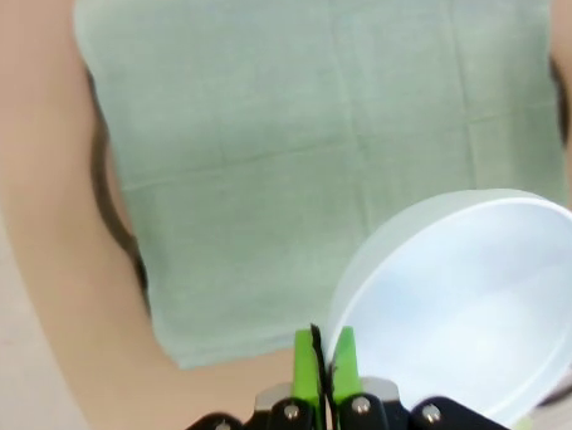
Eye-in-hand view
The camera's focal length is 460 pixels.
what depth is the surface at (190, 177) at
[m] The surface at (190, 177) sits about 0.358 m away.
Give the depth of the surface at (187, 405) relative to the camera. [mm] 434 mm or so.
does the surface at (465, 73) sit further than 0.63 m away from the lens No.
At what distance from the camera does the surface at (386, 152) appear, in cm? Close to 35.3 cm.
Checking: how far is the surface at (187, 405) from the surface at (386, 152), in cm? About 31.5 cm apart.
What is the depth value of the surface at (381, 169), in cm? It's roughly 35.5 cm from the lens.
